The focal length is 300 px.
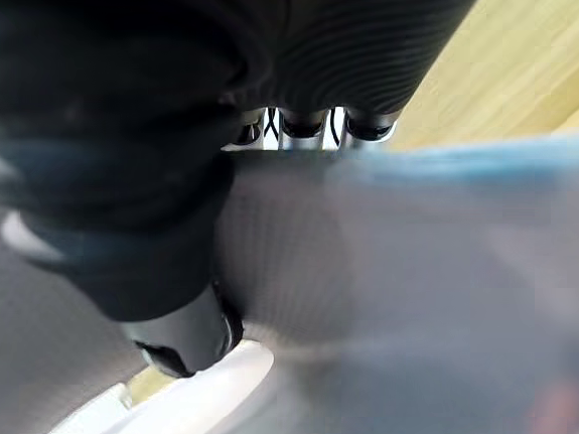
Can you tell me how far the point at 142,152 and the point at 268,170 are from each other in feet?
0.14

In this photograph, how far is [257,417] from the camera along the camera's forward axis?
4.16 inches

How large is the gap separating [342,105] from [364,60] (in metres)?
0.02

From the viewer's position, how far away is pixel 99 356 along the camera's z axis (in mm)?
79

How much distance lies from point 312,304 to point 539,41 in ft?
0.61

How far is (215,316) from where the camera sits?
8.1cm

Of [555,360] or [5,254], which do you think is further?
[555,360]

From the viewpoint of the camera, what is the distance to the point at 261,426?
0.343 feet

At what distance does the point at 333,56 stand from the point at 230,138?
2.6 cm

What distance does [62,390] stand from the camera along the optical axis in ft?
0.28

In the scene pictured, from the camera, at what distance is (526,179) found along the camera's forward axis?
8.0 cm

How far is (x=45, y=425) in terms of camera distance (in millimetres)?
85

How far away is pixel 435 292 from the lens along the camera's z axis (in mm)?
92

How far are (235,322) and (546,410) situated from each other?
0.10m

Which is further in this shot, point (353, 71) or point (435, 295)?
point (435, 295)

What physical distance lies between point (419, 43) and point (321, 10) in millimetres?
23

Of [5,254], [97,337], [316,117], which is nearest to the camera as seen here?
[5,254]

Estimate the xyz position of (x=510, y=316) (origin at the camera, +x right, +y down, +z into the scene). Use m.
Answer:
(0.064, 0.029, 0.092)

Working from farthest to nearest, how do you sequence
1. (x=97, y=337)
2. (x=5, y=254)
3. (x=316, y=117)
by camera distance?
(x=316, y=117), (x=97, y=337), (x=5, y=254)

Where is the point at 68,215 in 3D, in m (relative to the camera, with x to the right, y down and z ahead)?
(-0.035, 0.000, 0.046)

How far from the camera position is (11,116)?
0.119 feet

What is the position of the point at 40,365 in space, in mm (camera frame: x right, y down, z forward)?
(-66, 40, 76)

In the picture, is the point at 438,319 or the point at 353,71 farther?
the point at 438,319
